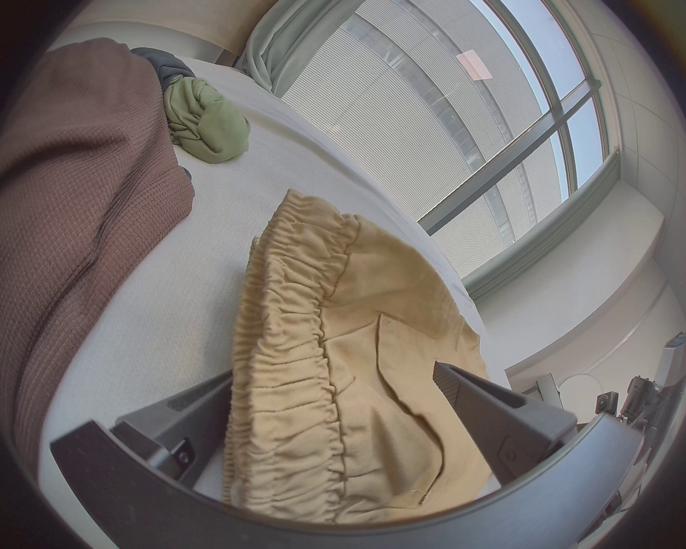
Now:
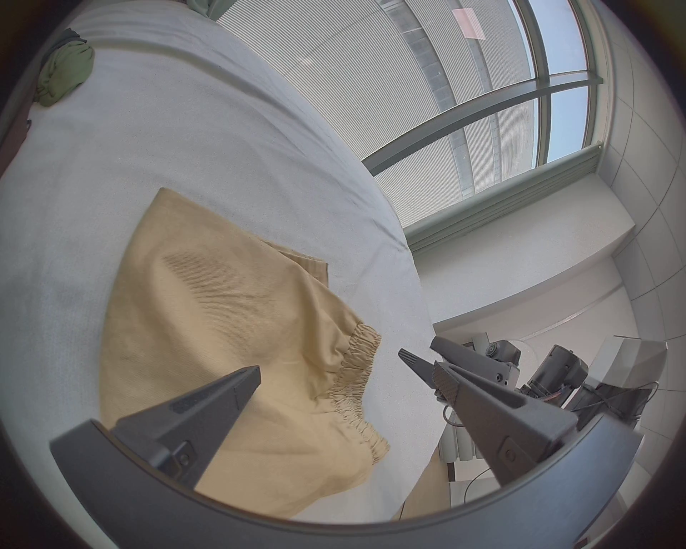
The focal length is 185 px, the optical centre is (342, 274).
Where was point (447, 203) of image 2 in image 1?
[492, 253]
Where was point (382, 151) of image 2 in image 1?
[431, 215]
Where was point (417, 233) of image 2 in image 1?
[469, 287]
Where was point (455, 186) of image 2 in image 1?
[498, 235]
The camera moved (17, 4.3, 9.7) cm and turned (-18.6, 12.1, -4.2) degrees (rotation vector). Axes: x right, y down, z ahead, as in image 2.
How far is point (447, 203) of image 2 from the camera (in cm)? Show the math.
Same point in image 1: (492, 253)
Lens distortion: too large to triangulate
Estimated depth: about 147.6 cm
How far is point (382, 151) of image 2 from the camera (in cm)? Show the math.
Same point in image 1: (431, 215)
Lens distortion: too large to triangulate
Estimated depth: about 112.8 cm
